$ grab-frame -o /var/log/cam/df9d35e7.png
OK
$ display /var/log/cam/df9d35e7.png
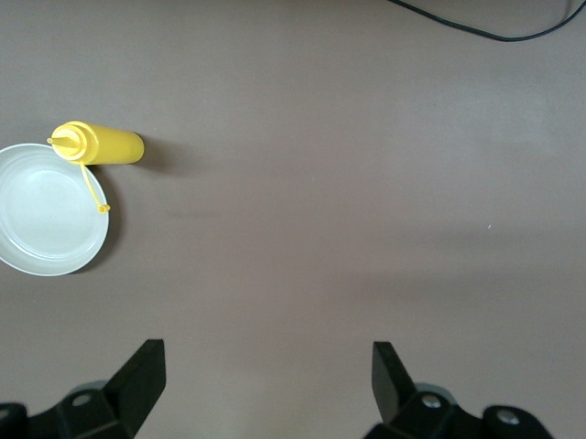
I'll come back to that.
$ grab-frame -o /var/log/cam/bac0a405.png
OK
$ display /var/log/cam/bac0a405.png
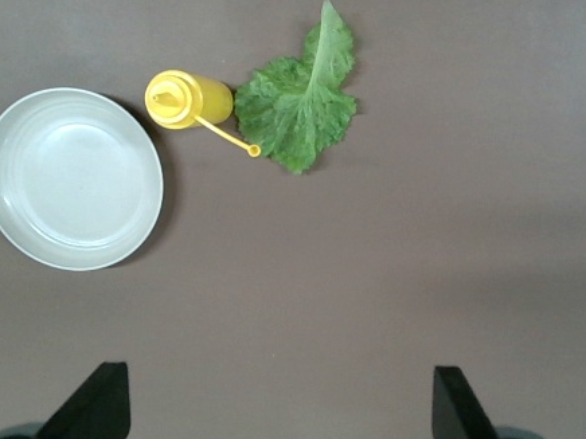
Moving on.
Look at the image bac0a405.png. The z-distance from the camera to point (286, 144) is 555 mm.
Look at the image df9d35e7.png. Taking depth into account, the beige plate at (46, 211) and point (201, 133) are 265 mm apart.
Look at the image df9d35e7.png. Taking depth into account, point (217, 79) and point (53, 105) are 244 mm apart.
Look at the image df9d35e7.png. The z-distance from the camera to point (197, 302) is 572 mm.
